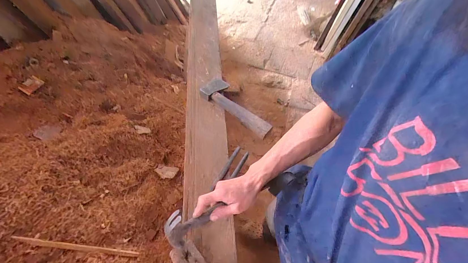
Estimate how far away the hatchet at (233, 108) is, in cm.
75.1
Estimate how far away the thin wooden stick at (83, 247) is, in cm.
69.3
